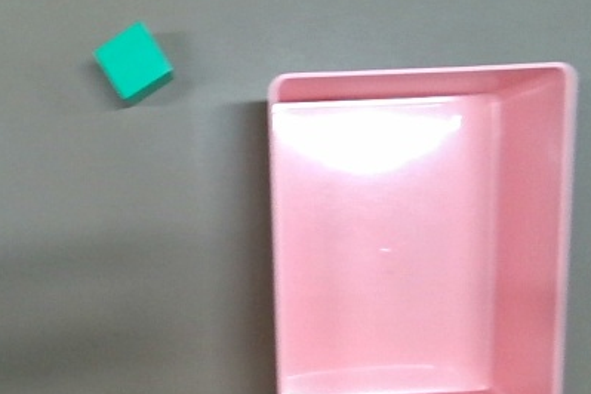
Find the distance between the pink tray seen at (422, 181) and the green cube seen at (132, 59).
30 cm.
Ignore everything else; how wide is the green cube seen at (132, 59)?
5 cm.
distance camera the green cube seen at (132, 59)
49 cm.
